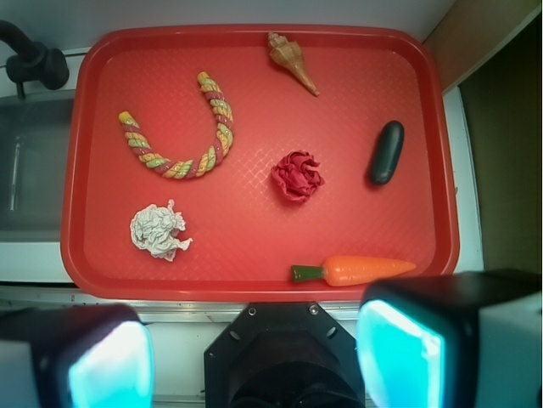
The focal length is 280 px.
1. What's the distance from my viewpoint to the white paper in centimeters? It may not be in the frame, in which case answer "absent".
24.8 cm
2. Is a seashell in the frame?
yes
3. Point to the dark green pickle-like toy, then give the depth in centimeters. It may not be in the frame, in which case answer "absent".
(388, 152), 27.9 cm
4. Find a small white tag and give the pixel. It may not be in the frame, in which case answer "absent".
absent
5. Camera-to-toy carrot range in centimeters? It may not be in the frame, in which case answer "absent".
26.5 cm
